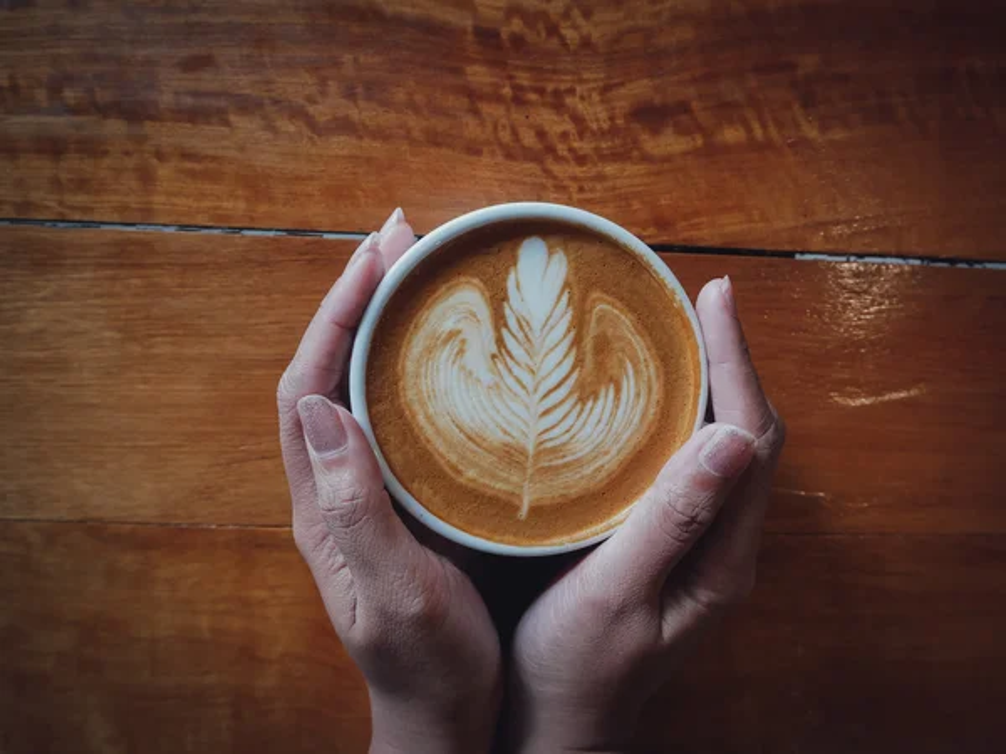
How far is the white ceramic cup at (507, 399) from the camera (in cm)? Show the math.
Edge pixels: (348, 379), (708, 379)
Actual size ≈ 10.6 cm
Size in the image = 708 − 348 = 360 px
Focal length ≈ 760 px
Distance from the camera = focal length × actual size / size in the image = 760 × 10.6 / 360 = 22.4 cm
